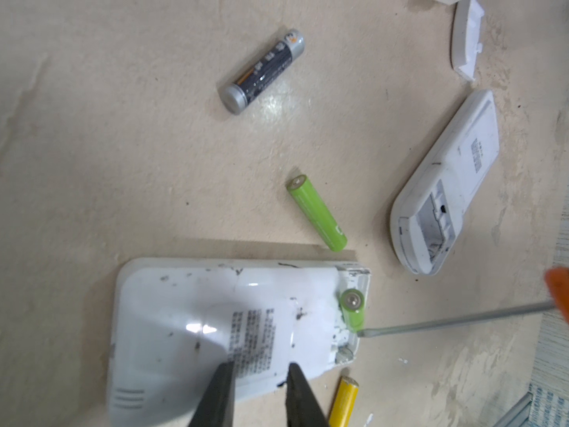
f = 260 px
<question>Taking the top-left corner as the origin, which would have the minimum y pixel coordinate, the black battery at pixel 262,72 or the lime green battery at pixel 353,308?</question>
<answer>the black battery</answer>
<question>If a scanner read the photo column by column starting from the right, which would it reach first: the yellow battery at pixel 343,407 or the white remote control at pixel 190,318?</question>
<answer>the yellow battery</answer>
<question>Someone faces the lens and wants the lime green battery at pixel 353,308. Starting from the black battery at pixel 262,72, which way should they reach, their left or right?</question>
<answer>left</answer>
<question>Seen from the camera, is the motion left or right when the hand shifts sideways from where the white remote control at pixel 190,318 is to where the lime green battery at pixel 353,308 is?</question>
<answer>right</answer>
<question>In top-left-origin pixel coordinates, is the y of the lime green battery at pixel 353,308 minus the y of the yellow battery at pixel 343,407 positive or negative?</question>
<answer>negative</answer>
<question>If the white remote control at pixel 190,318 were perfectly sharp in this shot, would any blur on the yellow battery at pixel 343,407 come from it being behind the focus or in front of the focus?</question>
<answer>behind the focus</answer>
